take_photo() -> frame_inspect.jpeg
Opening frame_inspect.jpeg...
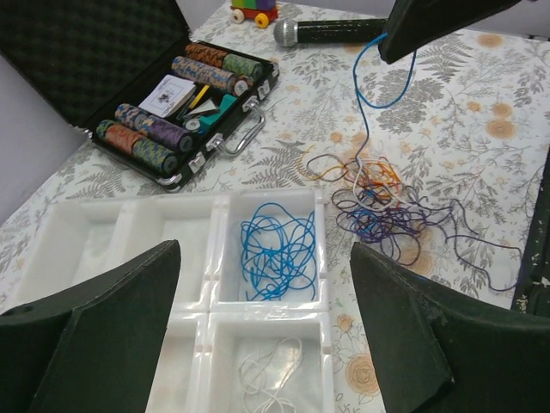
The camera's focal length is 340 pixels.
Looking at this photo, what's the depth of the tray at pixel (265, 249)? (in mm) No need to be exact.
~448 mm.
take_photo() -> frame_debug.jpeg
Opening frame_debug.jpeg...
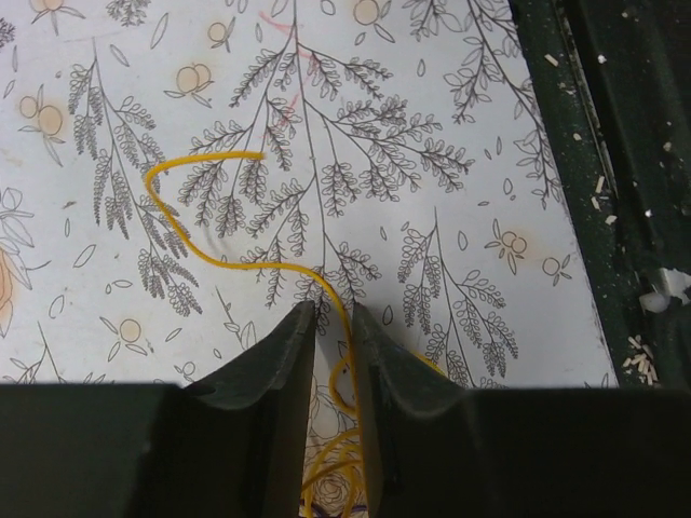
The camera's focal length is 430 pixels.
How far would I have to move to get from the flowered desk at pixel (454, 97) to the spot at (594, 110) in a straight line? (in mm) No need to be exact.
~49 mm.
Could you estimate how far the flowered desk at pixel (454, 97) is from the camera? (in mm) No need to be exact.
~144 mm.
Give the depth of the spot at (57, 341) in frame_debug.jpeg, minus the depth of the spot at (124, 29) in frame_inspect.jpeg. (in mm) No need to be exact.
-411 mm.
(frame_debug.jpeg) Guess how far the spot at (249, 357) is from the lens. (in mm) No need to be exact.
~94 mm.
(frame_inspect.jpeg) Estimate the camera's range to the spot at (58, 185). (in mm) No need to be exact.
~572 mm.
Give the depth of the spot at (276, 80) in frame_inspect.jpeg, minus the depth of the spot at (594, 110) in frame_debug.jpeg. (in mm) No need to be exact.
461 mm.
